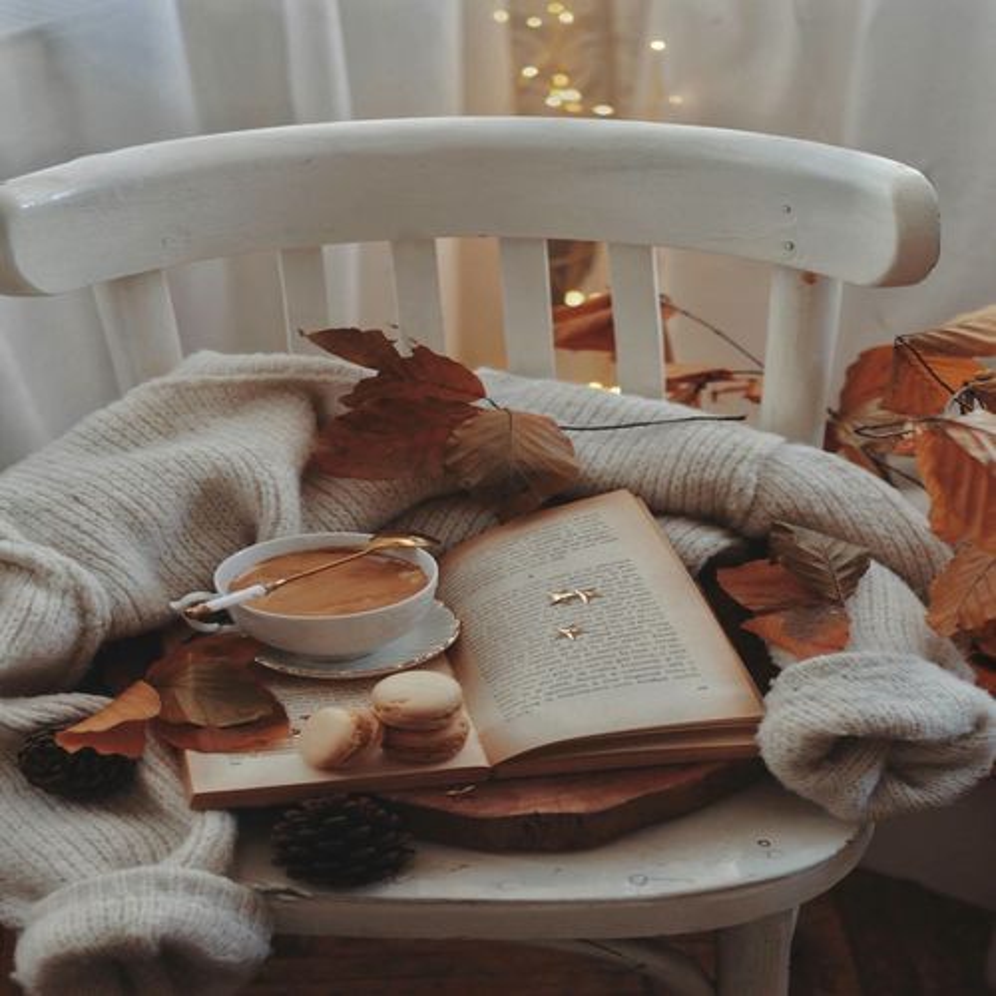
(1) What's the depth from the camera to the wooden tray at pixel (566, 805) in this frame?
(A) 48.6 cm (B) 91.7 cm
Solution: (B)
